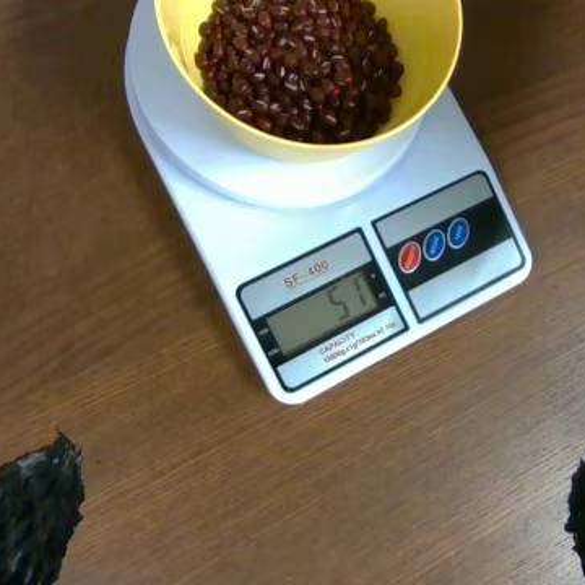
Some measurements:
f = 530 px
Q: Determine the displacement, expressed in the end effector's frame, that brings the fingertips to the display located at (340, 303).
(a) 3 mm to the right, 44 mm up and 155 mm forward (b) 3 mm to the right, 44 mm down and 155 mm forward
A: b
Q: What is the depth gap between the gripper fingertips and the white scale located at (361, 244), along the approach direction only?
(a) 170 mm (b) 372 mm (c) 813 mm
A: a
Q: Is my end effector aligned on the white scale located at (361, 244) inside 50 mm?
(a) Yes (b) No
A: a
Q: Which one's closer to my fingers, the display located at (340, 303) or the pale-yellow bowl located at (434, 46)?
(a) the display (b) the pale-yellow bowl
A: a
